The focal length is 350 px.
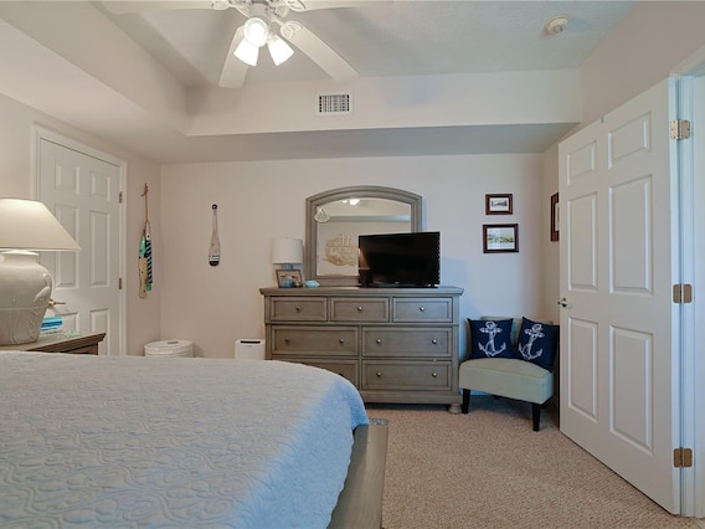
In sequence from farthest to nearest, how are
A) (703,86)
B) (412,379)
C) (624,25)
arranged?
(412,379), (624,25), (703,86)

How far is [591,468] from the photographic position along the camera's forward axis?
202cm

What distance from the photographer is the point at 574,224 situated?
2.30m

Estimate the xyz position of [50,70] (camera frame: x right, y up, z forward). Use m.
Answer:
(-1.70, 1.10, 2.00)

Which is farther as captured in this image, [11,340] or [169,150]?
[169,150]

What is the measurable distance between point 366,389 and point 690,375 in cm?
205

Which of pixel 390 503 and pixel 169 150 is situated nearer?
pixel 390 503

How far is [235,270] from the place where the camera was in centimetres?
363

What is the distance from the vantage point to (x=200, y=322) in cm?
366

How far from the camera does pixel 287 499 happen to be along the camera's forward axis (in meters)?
0.68

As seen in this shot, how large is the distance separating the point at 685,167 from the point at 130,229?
13.3 ft

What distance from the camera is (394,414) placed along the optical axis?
9.34ft

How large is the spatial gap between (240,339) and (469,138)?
115 inches

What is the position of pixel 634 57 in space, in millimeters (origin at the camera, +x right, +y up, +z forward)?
(1687, 1233, 2020)

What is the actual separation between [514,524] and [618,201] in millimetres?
1783

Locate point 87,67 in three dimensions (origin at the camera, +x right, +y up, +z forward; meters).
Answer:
(-1.52, 1.13, 2.03)

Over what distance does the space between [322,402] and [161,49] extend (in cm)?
271

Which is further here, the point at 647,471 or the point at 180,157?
the point at 180,157

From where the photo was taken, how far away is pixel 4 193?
224 centimetres

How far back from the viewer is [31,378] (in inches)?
43.9

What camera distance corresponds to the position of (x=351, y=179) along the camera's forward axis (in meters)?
3.47

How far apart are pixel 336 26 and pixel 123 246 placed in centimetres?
261

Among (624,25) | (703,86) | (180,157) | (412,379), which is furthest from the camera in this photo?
(180,157)
